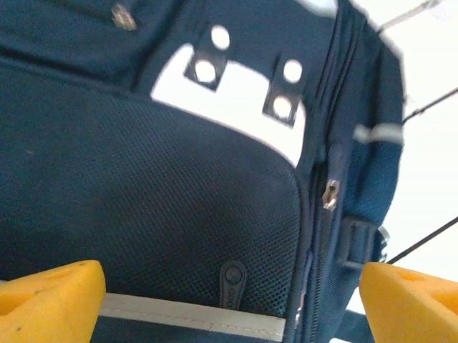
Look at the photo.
* **fingertip distance (the student bag located at (157, 214)) (inches):** 2
